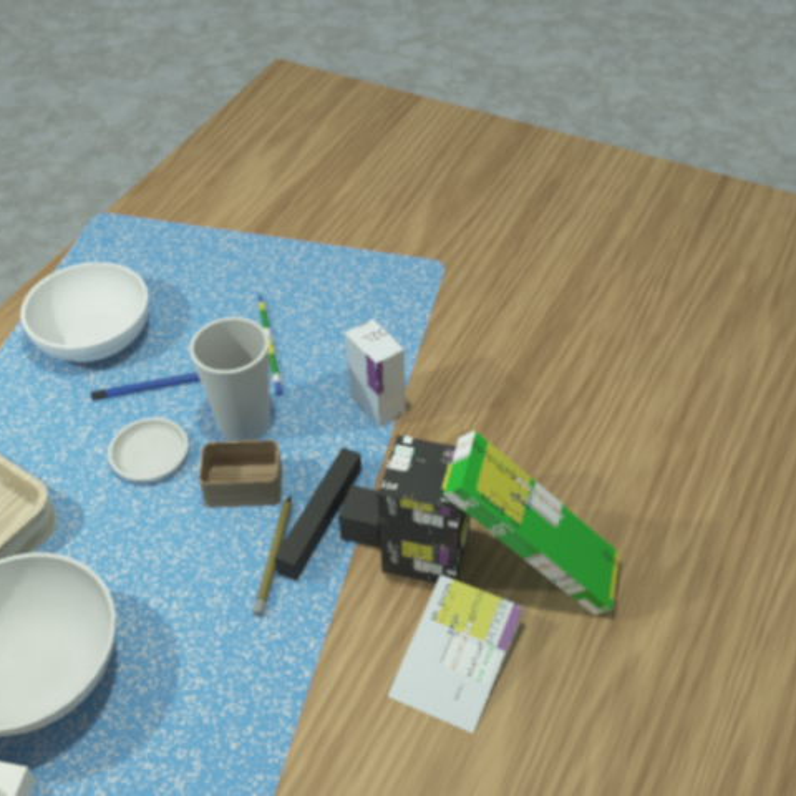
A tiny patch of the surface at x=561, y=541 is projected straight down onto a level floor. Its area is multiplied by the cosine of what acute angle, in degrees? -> 44
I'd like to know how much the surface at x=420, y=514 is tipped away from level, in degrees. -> 90
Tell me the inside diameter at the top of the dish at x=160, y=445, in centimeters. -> 6.5
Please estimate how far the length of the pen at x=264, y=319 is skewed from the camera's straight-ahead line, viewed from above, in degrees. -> 12
